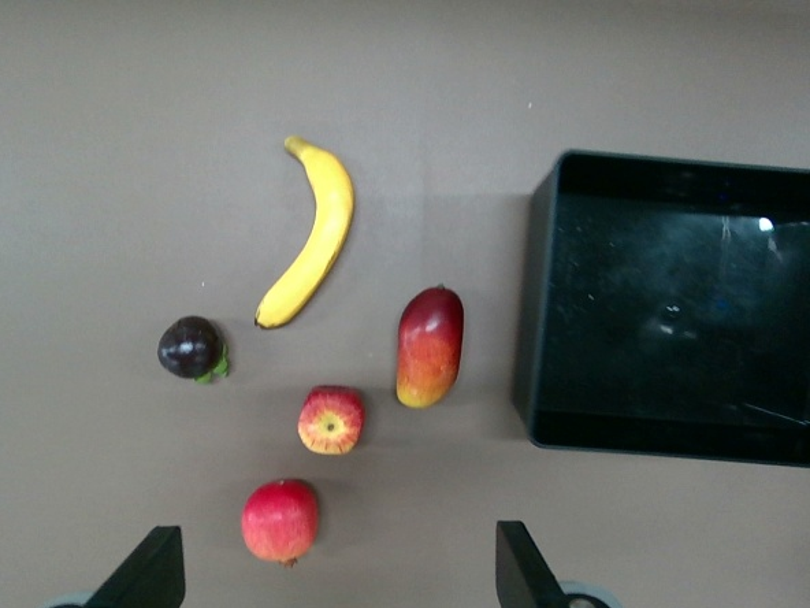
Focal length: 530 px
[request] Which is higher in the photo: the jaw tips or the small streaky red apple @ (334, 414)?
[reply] The small streaky red apple @ (334, 414)
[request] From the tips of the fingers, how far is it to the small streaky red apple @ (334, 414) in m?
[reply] 0.339 metres
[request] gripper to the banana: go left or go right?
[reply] Left
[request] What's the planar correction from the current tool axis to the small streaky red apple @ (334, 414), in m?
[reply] Left 0.030 metres; down 0.043 metres
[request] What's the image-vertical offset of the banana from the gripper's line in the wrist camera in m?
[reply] Up 0.080 metres
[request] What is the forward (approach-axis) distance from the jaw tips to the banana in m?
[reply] 0.356 metres
